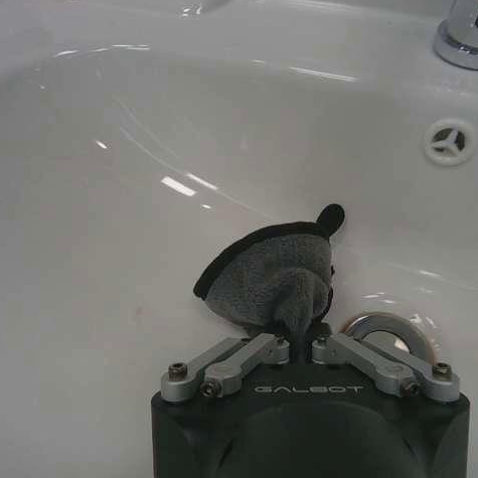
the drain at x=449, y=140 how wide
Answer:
2.8 cm
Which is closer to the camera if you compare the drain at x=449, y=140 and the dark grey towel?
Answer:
The dark grey towel
